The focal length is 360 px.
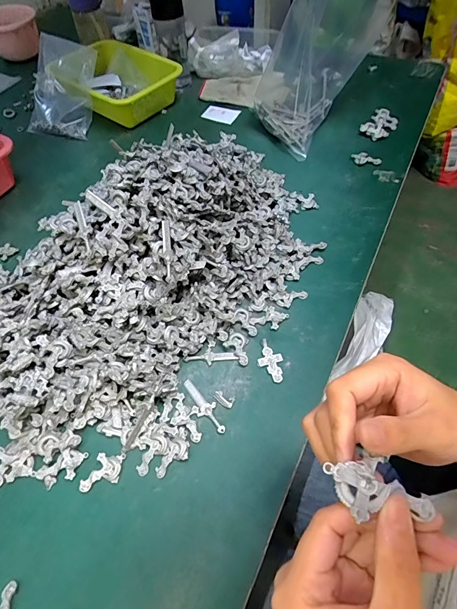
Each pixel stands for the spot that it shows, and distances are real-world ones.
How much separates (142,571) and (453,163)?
201.1 centimetres

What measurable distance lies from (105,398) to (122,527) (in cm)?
13.0

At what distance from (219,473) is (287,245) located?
1.049 ft

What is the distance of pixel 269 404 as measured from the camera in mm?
416

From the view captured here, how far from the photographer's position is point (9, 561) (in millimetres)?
346

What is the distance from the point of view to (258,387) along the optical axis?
42.8 cm

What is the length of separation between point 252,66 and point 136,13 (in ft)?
1.100

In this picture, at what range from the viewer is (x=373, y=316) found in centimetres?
92.6

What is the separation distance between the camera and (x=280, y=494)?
36.6 centimetres

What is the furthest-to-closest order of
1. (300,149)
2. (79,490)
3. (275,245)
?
(300,149) > (275,245) > (79,490)

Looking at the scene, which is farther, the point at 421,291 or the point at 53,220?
the point at 421,291

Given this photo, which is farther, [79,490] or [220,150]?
[220,150]

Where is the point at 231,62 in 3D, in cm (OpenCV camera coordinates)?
(0.6, -61.0, 90.1)

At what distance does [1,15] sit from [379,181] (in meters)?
1.061

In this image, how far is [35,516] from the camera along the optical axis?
365 mm

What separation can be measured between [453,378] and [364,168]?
901 mm

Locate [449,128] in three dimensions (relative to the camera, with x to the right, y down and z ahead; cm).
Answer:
(98.5, -78.3, 159.4)

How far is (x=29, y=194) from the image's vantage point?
26.50 inches

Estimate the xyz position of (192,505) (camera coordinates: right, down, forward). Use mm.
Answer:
(-36, 203, 362)

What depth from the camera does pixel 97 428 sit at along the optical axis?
1.331ft

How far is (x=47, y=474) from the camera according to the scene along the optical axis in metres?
0.381

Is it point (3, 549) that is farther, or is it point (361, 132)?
point (361, 132)

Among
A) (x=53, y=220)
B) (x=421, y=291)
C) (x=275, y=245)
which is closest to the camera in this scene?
(x=53, y=220)
